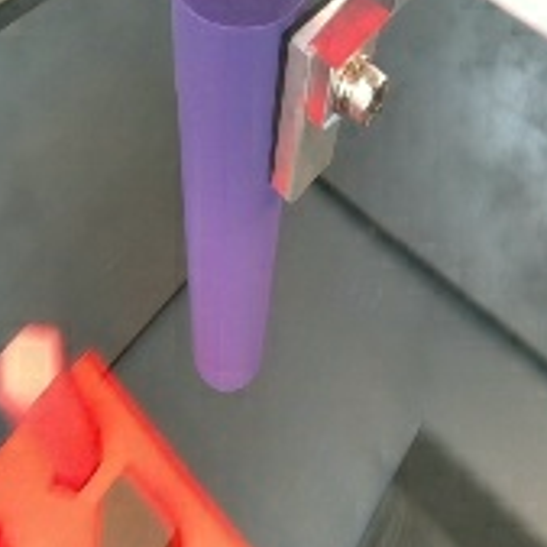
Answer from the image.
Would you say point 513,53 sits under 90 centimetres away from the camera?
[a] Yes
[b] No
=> a
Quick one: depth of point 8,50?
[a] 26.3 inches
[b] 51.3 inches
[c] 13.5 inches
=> c
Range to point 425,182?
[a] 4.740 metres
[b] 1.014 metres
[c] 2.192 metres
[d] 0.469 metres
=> d
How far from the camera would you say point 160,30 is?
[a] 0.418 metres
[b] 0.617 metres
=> a
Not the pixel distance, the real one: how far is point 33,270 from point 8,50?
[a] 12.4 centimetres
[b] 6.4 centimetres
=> a
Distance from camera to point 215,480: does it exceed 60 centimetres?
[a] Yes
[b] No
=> b
